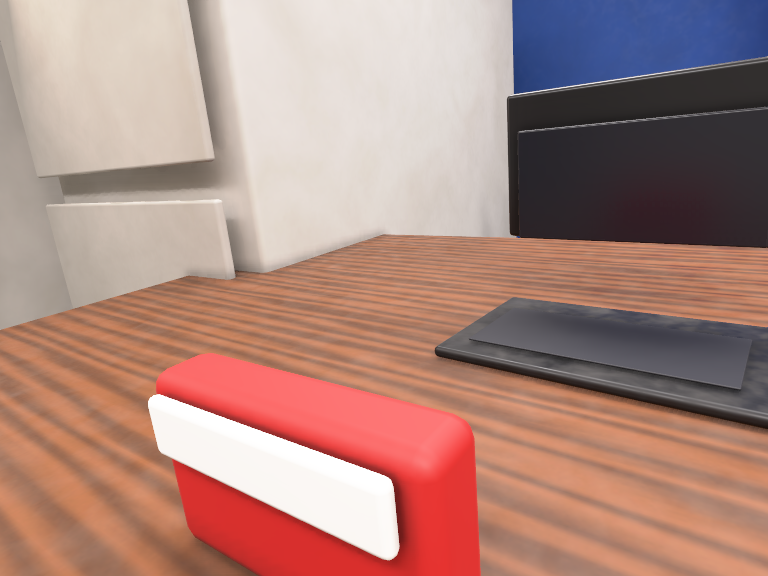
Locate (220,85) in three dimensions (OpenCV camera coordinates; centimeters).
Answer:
(-43.4, -53.8, 132.6)

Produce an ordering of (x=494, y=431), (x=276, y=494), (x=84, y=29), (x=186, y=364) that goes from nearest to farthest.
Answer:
(x=276, y=494)
(x=186, y=364)
(x=494, y=431)
(x=84, y=29)

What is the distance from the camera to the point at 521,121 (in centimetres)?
83.0

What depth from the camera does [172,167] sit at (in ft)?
5.063

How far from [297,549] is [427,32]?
6.881 ft

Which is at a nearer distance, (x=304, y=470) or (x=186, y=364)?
(x=304, y=470)

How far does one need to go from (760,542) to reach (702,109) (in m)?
0.544

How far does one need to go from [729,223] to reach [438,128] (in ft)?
5.324

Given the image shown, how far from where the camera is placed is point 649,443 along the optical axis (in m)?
0.508

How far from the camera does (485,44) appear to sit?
2.476 metres

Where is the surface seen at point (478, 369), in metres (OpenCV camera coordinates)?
(0.134, 0.116, 0.707)

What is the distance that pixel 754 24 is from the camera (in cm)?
278.0

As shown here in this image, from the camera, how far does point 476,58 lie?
2.408 meters

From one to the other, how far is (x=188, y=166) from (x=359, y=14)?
76.9 cm

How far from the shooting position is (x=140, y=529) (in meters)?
0.454

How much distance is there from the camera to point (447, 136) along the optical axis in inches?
88.09

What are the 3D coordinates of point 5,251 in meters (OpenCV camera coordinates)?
(-1.709, -0.165, 2.254)

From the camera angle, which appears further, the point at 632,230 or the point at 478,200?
the point at 478,200

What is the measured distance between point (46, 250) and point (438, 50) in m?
2.041

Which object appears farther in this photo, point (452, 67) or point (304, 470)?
point (452, 67)

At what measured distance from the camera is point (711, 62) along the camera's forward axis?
2.932 m

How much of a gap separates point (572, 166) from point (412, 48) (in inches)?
54.85

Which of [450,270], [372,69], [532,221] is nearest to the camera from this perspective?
[532,221]
